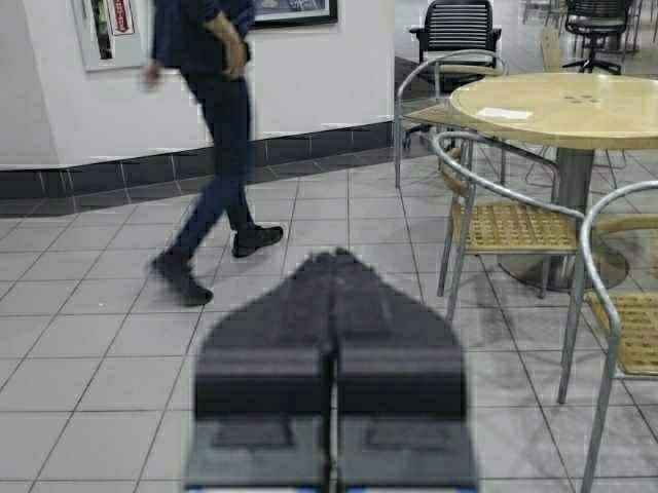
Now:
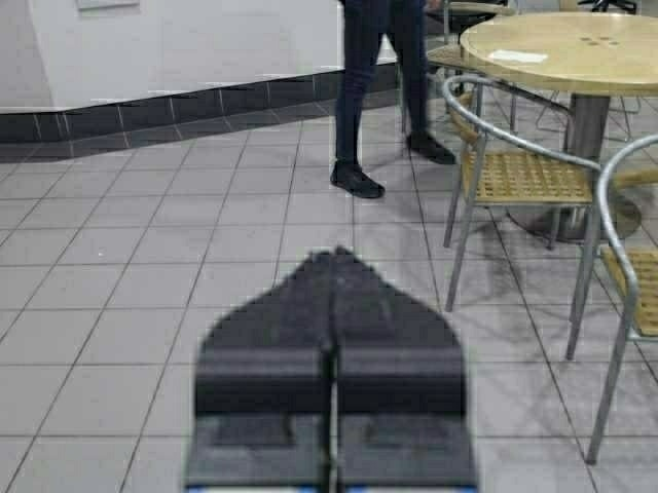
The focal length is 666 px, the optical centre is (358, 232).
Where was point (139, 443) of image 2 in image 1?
[138, 485]
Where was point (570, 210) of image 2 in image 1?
[559, 259]
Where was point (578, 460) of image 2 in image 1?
out of view
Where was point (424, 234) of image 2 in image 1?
[417, 284]
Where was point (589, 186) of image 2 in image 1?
[575, 234]
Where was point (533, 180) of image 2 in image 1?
[521, 229]
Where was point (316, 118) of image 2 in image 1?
[312, 174]
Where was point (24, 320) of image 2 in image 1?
[25, 369]
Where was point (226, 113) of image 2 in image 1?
[226, 170]
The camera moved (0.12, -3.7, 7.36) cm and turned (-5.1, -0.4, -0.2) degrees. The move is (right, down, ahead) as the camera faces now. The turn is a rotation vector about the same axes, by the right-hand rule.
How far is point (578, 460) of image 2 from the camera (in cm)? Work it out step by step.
Match in image 1: out of view, so can't triangulate
Depth ~ 160.2 cm
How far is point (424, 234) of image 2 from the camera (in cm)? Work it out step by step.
Match in image 1: (417, 284)
Lens distortion: small
With the camera's turn undone = (417, 284) rotated by (5.1, 0.4, 0.2) degrees = (421, 225)
Disparity in y = 225 - 234 = -9 px, too small to triangulate
Depth ~ 253.1 cm
